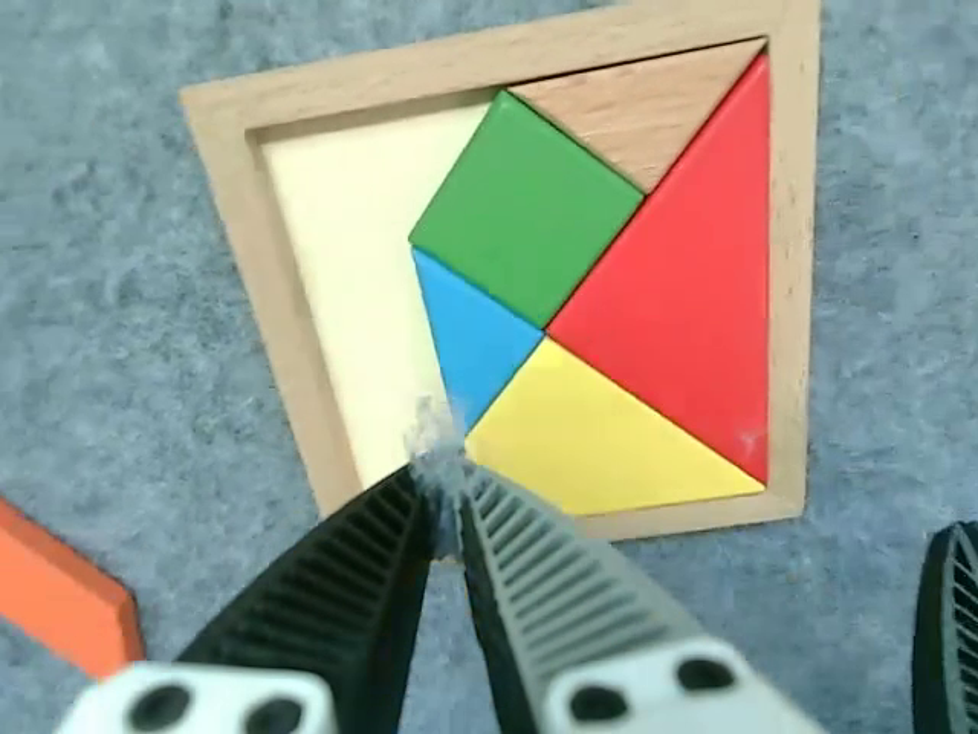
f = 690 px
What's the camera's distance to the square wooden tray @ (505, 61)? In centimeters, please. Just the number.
12.8
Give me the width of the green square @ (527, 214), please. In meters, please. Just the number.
0.034
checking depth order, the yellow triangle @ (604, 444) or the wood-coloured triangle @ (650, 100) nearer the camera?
wood-coloured triangle
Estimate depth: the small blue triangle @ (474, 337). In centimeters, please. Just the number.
15.0
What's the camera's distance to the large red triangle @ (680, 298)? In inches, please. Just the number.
5.7
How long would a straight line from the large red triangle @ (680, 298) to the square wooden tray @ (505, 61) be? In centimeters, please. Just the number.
5.9
